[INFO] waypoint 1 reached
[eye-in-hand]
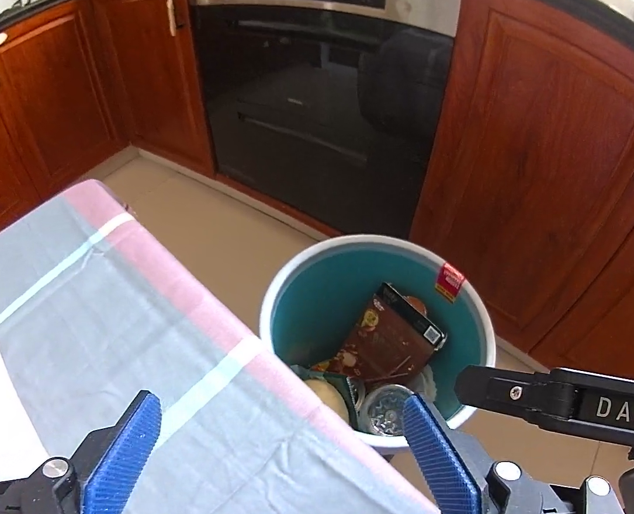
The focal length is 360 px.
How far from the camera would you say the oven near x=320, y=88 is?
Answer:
25.2 inches
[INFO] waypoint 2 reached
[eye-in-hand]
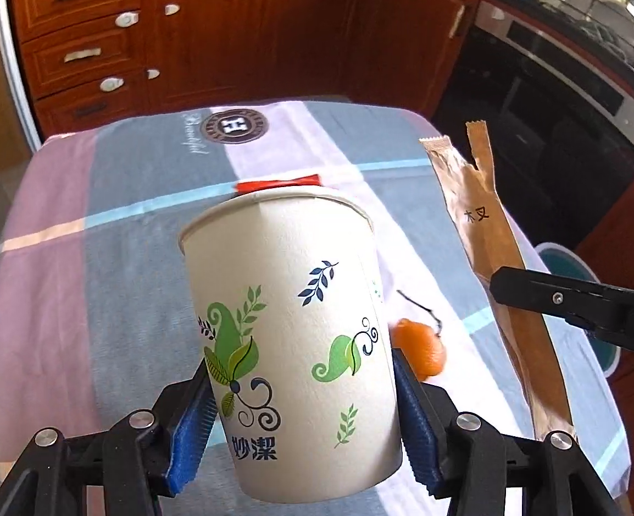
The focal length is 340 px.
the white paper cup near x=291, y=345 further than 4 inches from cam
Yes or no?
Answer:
no
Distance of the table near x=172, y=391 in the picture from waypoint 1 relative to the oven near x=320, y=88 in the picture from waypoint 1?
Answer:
23.7 inches
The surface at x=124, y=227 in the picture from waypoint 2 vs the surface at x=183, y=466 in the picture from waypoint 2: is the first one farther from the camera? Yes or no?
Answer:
yes
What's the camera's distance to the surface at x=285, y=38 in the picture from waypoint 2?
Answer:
41.7 inches
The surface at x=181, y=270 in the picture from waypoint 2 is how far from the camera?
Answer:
10.0 inches
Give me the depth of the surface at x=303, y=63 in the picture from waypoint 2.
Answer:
46.6 inches
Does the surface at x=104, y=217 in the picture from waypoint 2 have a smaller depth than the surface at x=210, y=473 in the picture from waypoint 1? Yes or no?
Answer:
no
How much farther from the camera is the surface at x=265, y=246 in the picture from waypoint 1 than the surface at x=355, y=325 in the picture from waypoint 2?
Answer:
35.8 inches
